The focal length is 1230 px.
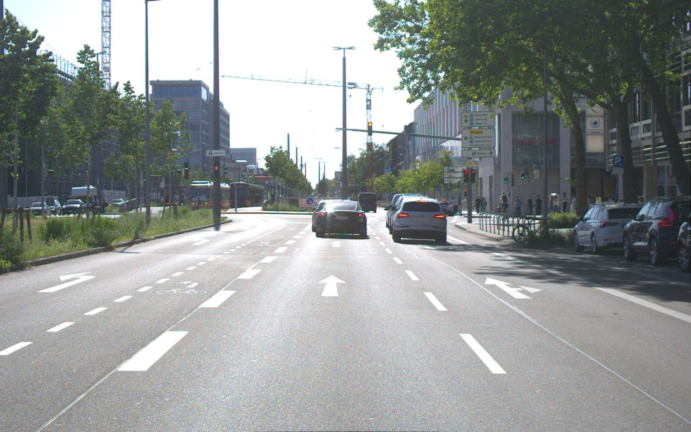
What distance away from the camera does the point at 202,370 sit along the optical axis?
416 inches

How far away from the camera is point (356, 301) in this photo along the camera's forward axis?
1723 cm

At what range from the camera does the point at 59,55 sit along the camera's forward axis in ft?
99.5

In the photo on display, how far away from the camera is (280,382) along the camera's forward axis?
385 inches

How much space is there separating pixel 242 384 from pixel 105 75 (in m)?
31.2

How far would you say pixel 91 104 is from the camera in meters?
38.9

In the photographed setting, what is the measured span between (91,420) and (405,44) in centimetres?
4567

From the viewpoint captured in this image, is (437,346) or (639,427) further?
(437,346)

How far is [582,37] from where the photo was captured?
3026 centimetres

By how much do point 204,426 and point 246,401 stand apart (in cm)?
101

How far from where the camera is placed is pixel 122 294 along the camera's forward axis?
17554mm

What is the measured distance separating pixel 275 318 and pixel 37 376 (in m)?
5.12

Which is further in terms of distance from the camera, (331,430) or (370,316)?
(370,316)

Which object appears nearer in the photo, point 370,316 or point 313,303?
point 370,316

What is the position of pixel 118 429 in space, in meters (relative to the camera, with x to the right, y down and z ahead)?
(-1.43, 1.37, 7.84)

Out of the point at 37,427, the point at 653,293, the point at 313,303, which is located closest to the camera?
the point at 37,427

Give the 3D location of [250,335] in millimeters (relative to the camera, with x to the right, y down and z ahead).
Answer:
(-971, 1296, 12968)

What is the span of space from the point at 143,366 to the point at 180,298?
21.8 feet

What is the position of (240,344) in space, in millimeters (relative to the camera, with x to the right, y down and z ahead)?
(-1025, 1310, 12263)

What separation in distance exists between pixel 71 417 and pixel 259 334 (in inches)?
195

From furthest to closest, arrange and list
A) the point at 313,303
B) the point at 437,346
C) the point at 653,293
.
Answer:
the point at 653,293, the point at 313,303, the point at 437,346

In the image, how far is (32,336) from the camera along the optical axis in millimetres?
12605

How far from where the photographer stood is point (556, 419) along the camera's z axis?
842 centimetres
